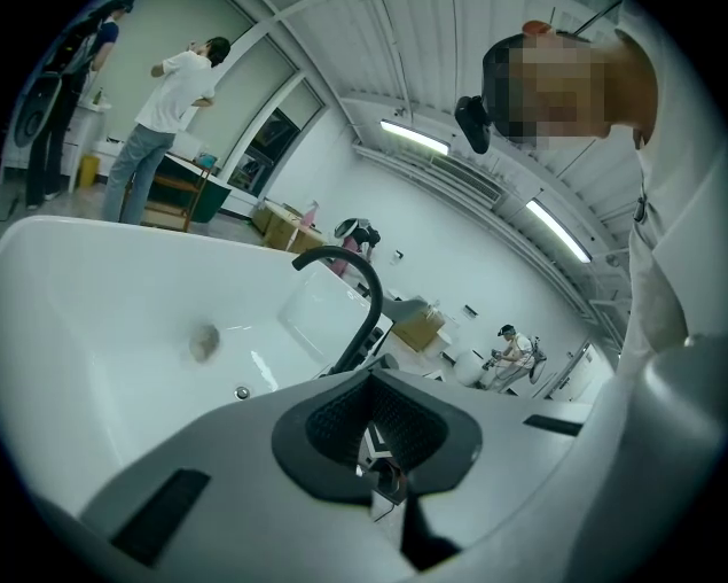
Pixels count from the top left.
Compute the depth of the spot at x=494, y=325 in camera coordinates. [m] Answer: Depth: 2.772 metres.
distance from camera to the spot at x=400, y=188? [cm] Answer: Estimated at 318.1 centimetres.
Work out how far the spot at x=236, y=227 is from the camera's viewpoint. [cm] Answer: Depth: 212.7 centimetres.
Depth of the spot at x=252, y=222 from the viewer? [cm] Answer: It's roughly 253.0 centimetres from the lens.
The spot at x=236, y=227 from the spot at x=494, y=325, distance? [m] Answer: Roughly 4.670 metres.
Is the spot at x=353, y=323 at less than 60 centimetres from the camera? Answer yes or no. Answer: no
